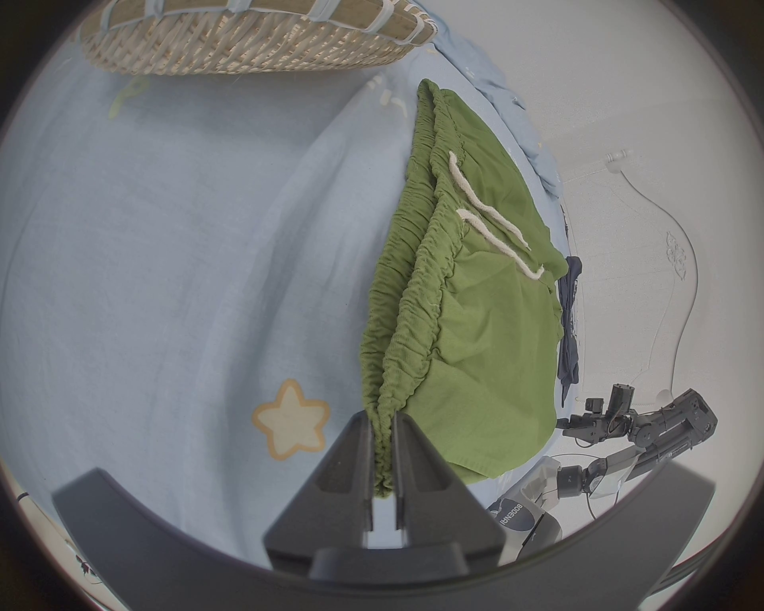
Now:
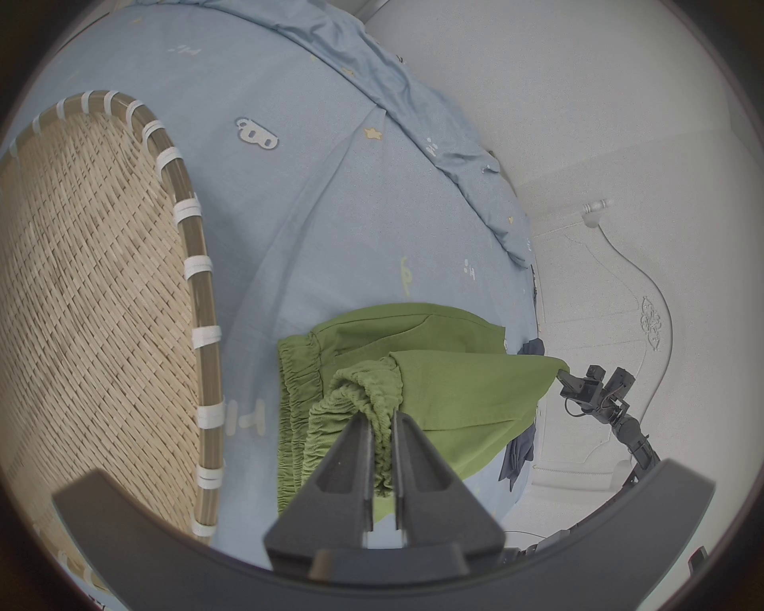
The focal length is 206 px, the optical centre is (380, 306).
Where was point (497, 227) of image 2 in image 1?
[528, 149]
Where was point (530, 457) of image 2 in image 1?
[575, 379]
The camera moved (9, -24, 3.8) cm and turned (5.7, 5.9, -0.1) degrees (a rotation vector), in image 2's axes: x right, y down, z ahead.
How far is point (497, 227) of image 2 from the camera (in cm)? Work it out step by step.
Match in image 1: (528, 149)
Lens distortion: too large to triangulate
Estimated depth ≈ 56.2 cm
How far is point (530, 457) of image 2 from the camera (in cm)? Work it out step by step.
Match in image 1: (575, 379)
Lens distortion: too large to triangulate
Estimated depth ≈ 54.8 cm
